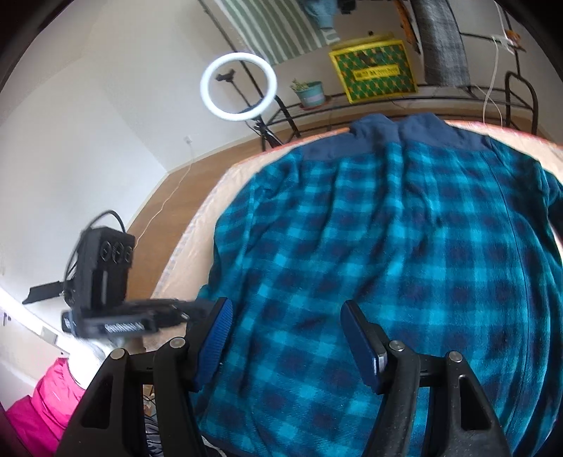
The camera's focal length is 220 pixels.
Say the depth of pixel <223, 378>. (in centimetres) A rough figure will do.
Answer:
The depth is 23 cm.
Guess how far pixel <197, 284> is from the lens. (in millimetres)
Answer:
Roughly 422 mm from the viewpoint.
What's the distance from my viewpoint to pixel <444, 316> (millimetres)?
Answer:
About 157 mm.
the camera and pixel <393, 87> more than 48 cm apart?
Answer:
Yes
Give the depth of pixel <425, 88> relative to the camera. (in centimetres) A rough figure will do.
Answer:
59 cm, roughly.
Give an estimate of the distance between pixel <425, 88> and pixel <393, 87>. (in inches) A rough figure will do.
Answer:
7 in
